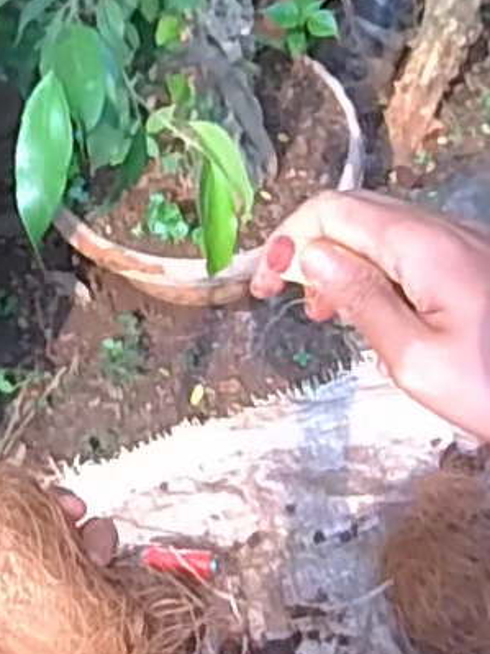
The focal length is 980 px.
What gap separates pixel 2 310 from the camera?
840mm

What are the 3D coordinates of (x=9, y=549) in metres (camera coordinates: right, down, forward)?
(-0.075, 0.070, 0.308)

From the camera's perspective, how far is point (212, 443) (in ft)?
2.628

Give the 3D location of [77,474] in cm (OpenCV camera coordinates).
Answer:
(-13.2, 11.6, 77.2)

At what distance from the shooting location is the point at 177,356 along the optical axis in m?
0.850

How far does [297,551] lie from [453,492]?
0.415ft

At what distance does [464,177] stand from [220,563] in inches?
17.82

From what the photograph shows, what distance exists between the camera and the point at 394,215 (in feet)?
1.082

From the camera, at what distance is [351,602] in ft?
2.402

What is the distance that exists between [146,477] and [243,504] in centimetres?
8.1

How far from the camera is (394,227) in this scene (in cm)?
32.8

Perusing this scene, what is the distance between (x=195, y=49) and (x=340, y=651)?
0.450 m

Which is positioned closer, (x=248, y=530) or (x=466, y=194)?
(x=248, y=530)

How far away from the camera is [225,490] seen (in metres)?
0.775

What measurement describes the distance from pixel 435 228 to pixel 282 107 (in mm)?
527

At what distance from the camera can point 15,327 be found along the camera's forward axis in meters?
0.847

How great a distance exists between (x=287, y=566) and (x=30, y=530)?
0.462 meters

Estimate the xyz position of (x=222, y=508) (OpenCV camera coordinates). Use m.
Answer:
(-0.018, 0.142, 0.768)

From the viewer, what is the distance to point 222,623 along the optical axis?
718 millimetres
